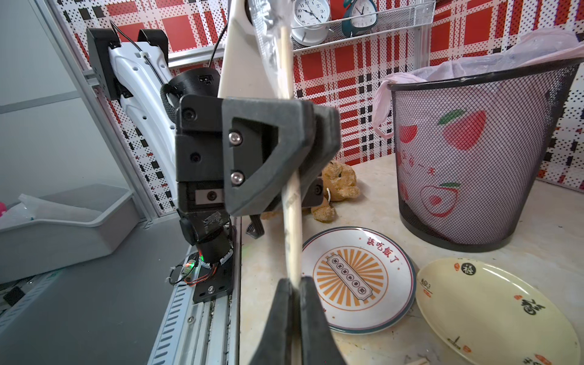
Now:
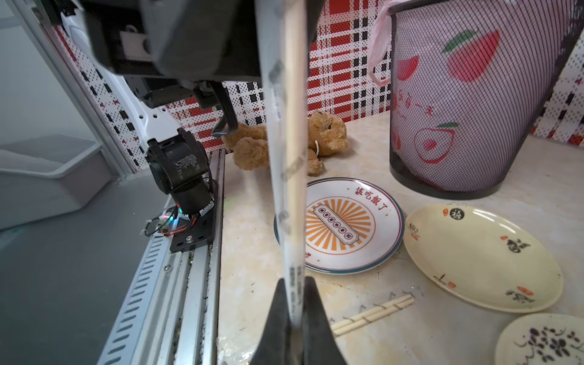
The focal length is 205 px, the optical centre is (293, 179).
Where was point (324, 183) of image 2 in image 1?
[336, 232]
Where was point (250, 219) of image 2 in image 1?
[267, 268]
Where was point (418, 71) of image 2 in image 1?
[418, 138]
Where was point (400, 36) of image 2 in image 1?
[399, 107]
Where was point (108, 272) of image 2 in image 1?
[136, 321]
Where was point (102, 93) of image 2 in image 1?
[138, 148]
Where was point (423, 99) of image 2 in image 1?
[425, 161]
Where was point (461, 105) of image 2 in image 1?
[460, 168]
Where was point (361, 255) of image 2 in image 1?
[375, 312]
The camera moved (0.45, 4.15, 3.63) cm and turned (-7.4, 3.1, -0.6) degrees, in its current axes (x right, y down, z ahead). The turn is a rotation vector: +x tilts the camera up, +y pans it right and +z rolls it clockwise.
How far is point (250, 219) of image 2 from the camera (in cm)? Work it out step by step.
In image 1: (267, 268)
Lens distortion: small, but non-square pixels can throw off triangulation
Estimated depth ≈ 39.2 cm
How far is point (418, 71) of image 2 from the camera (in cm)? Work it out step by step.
In image 1: (418, 138)
Lens distortion: small, but non-square pixels can throw off triangulation
Estimated depth ≈ 29.1 cm
